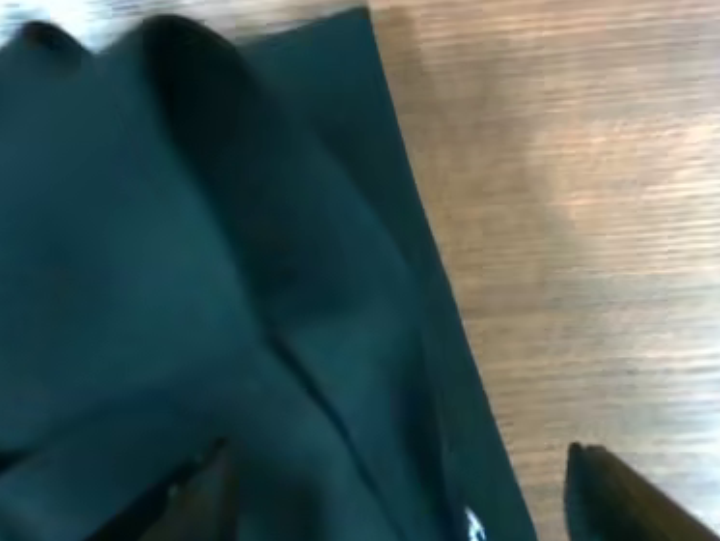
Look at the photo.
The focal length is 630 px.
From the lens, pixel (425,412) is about 16.9 centimetres away.
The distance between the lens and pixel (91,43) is 16.6 centimetres.
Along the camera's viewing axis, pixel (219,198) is 16.2 centimetres out.
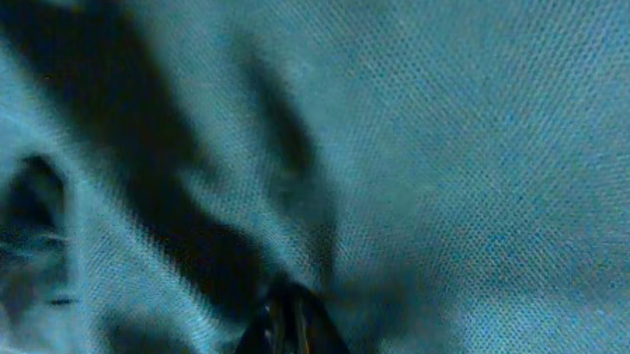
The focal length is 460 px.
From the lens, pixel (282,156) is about 10.8 centimetres away.
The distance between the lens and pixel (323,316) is 8.2 centimetres.
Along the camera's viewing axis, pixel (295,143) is 10.8 centimetres out.
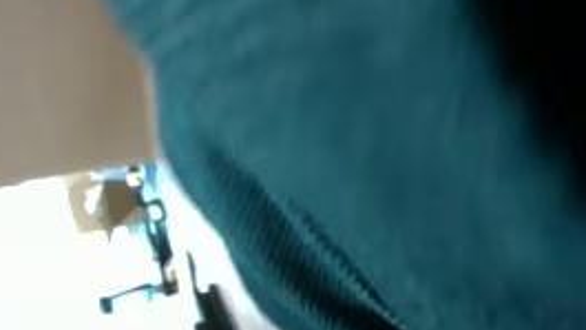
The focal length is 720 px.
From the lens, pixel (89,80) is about 94.8 centimetres away.
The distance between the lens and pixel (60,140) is 96.9 centimetres.
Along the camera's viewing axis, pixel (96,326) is 253.1 centimetres out.
